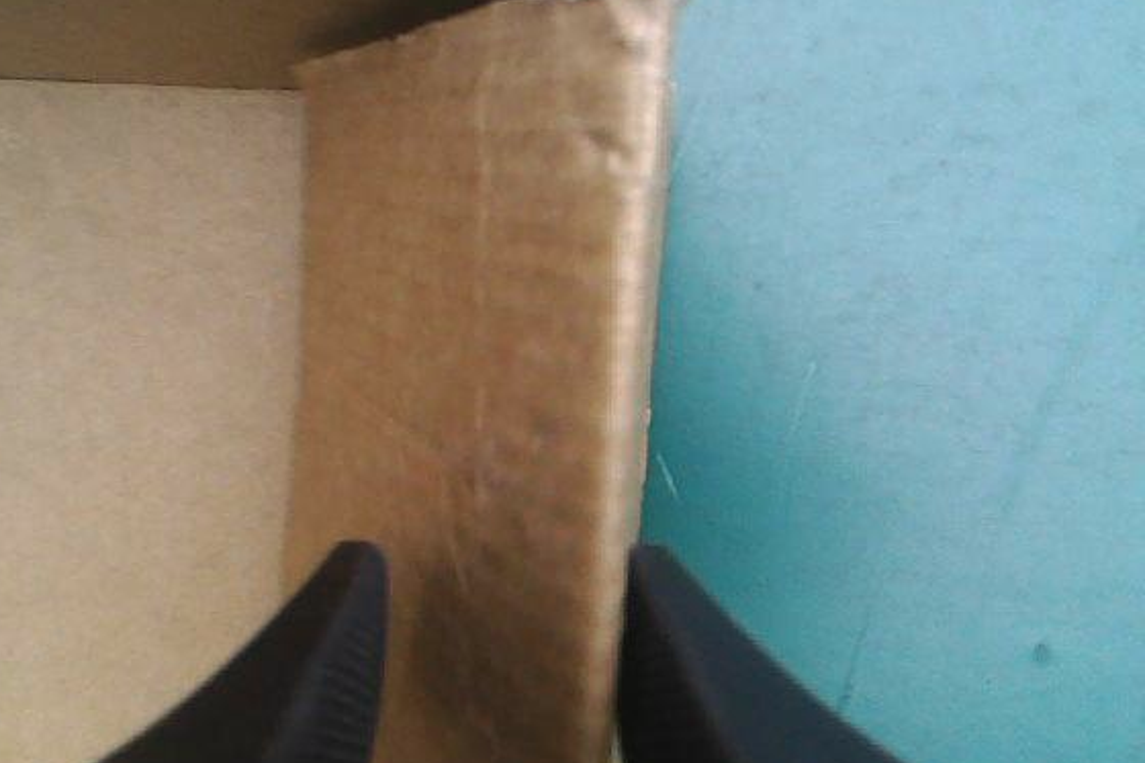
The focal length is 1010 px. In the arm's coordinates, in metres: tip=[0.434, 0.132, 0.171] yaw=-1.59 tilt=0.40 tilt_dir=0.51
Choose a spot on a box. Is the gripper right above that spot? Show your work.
Box: pixel (230, 277)
Where the gripper would land: (580, 504)
Gap right in the image ≈ -0.074 m
Gap up in the image ≈ 0.046 m
Image right, in the arm's axes = (cos(yaw), sin(yaw)) = (cos(-1.59), sin(-1.59)) = (-0.019, -1.000)
Image up, in the arm's axes = (-sin(yaw), cos(yaw)) = (1.000, -0.019)
Move = gap right × image right + gap up × image up = -0.074 × (-0.019, -1.000) + 0.046 × (1.000, -0.019) = (0.047, 0.073) m
Target = tip + move = (0.434, 0.132) + (0.047, 0.073) = (0.481, 0.205) m
Distance to move = √(0.047² + 0.073²) = 0.087 m
Lined up (within 0.02 m)? 0.087 ≥ 0.02, so no
